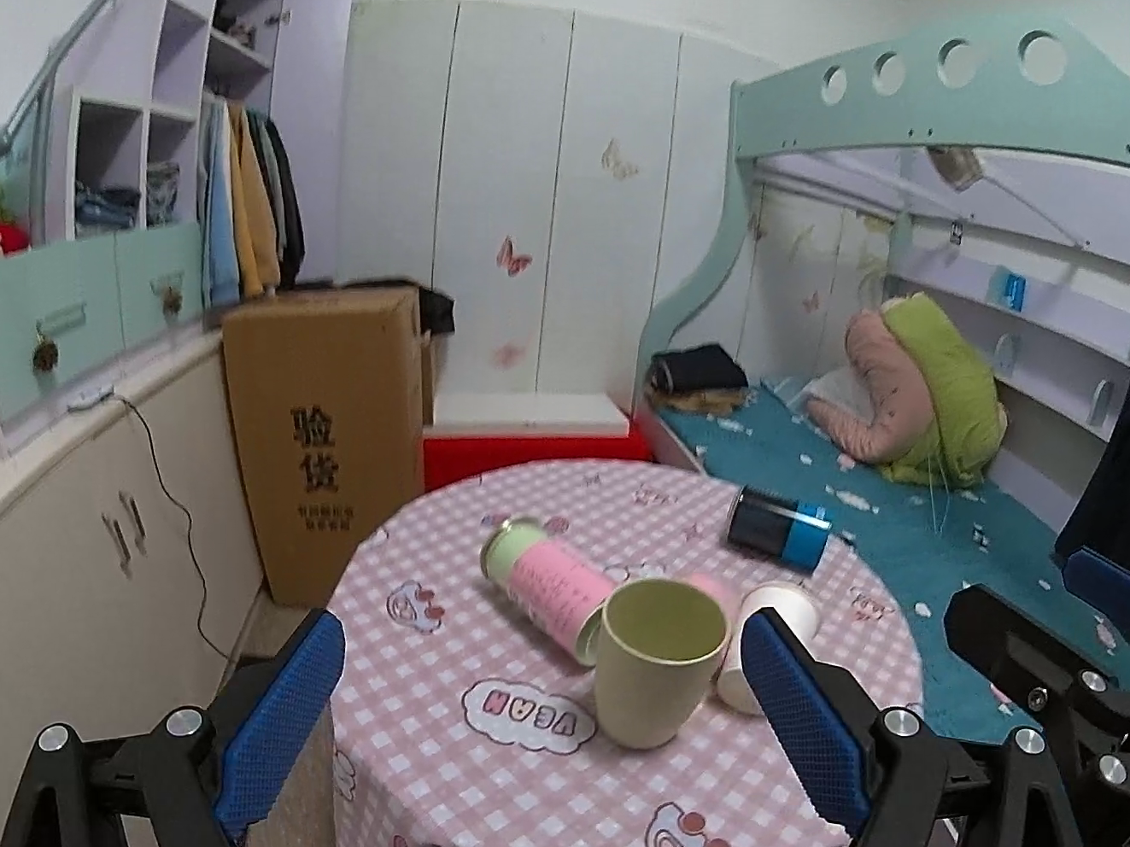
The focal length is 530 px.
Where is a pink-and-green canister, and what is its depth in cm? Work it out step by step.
Pixel: (551, 592)
Edges: (527, 616), (580, 555)
Apparent span = sqrt((580 - 527)^2 + (616 - 555)^2) = 81 px
Physical span ≈ 6.4 cm
Depth = focal length * physical span / apparent span = 530 * 6.4 / 81 = 41.9 cm
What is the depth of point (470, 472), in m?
1.620
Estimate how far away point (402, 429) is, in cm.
118.2
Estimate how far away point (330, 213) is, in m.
1.489
